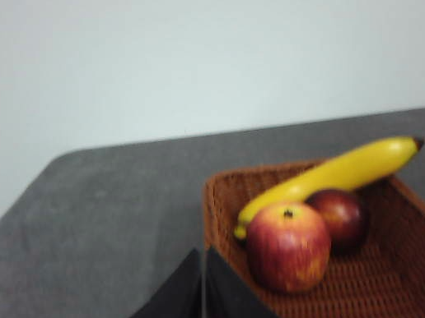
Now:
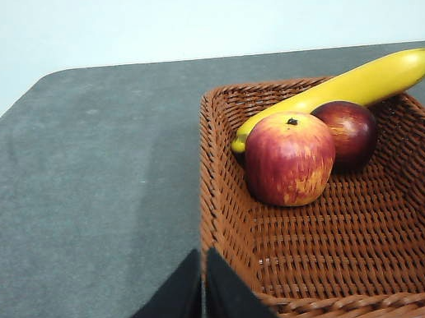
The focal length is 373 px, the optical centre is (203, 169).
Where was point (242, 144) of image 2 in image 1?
[243, 231]
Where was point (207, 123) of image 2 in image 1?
[210, 212]
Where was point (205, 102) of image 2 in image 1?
[207, 189]
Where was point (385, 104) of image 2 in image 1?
[375, 187]
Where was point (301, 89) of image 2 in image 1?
[295, 173]
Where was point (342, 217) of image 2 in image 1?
[342, 302]
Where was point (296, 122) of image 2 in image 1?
[291, 215]
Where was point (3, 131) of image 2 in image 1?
[17, 217]
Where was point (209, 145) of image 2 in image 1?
[213, 236]
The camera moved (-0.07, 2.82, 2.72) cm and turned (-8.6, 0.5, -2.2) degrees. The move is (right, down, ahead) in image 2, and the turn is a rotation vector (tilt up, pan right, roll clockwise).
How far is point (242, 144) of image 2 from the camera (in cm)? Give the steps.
Match in image 1: (243, 231)
Lens distortion: small
Without the rotation = (243, 231) rotated by (8.6, -0.5, 2.2) degrees = (238, 176)
Parallax in y = 176 - 144 = 32 px
Pixels from centre = 176 - 169 = 7 px
Depth = (focal length * move down - pixels from centre * move ahead) / parallax = (373 * 2.82 - 7 * 2.72) / 32 = (1051.86 - 19.04) / 32 = 1032.82 / 32 = 32.3 cm
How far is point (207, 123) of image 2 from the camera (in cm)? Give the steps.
Match in image 1: (210, 212)
Lens distortion: small
Without the rotation = (210, 212) rotated by (8.6, -0.5, 2.2) degrees = (206, 156)
Parallax in y = 156 - 123 = 33 px
Pixels from centre = 156 - 169 = -13 px
Depth = (focal length * move down - pixels from centre * move ahead) / parallax = (373 * 2.82 - (-13) * 2.72) / 33 = (1051.86 - (-35.36)) / 33 = 1087.22 / 33 = 32.9 cm
